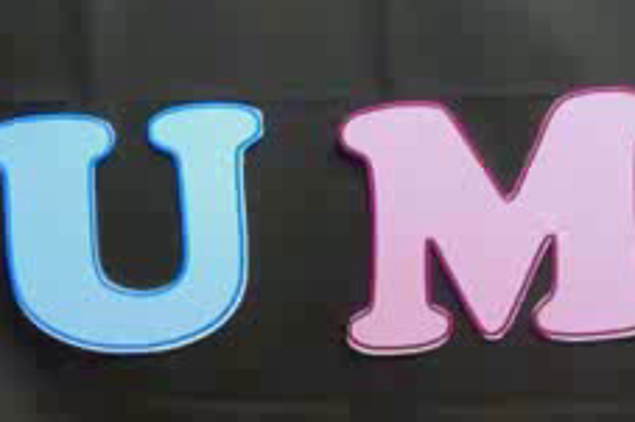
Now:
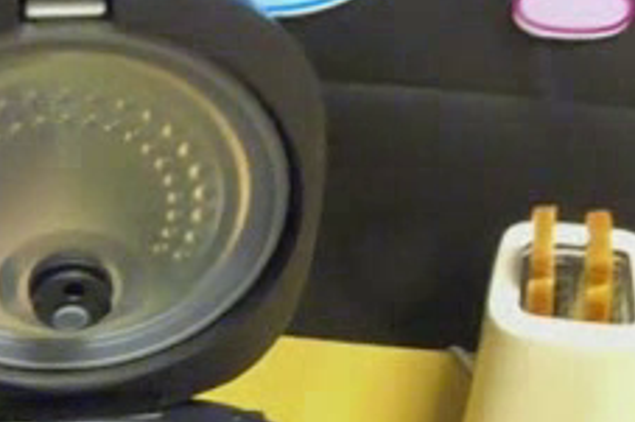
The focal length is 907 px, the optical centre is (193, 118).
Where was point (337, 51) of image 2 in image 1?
[202, 376]
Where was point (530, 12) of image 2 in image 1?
[360, 336]
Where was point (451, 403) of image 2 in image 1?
out of view
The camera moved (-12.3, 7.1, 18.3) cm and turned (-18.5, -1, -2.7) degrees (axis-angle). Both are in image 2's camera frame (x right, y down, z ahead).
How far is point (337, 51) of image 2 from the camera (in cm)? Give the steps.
In image 1: (202, 376)
Lens distortion: too large to triangulate
Depth by eye ≈ 85.3 cm
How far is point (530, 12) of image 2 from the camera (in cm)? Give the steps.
In image 1: (360, 336)
Lens distortion: too large to triangulate
Depth by eye ≈ 80.0 cm
